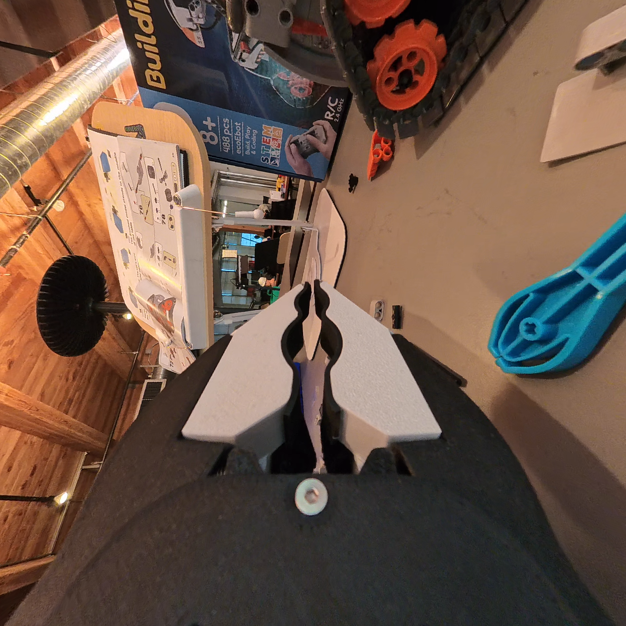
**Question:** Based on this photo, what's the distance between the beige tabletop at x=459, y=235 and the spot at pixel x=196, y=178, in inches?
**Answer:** 10.5 inches

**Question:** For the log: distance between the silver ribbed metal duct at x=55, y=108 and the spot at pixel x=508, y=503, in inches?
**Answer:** 122.1 inches

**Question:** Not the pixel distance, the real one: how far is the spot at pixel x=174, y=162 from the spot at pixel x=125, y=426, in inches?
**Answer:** 208.3 inches

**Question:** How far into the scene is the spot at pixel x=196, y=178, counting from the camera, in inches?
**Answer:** 11.0 inches

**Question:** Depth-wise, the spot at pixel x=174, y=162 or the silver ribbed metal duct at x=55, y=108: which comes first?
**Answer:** the spot at pixel x=174, y=162

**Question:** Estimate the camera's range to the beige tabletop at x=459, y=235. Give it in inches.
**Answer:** 5.1 inches

